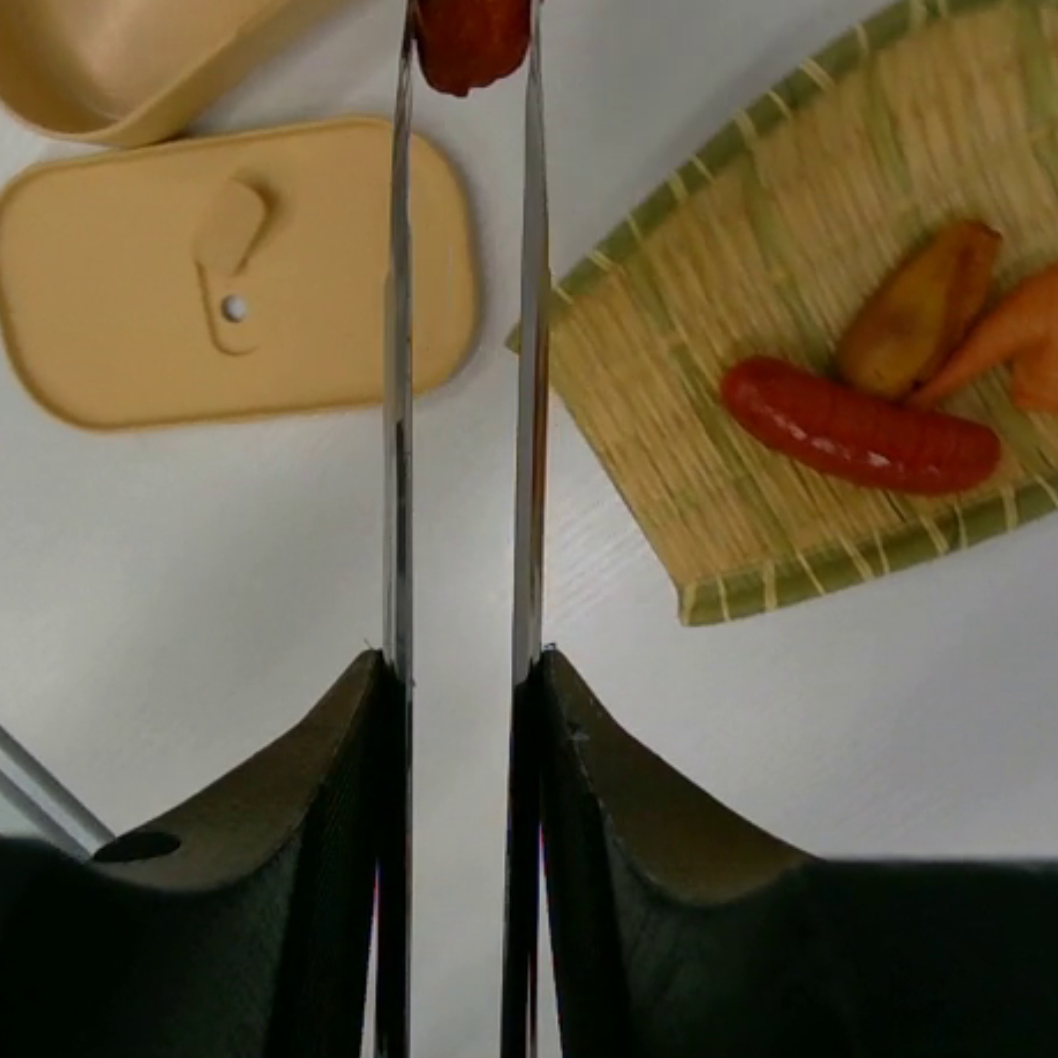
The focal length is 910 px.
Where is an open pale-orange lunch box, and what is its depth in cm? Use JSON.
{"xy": [95, 51], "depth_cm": 31.9}
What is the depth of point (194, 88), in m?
0.30
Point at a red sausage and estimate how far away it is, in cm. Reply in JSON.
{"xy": [858, 427], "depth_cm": 29.5}
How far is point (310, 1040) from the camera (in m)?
0.07
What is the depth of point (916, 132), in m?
0.29
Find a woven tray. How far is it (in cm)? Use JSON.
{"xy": [761, 284], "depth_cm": 31.0}
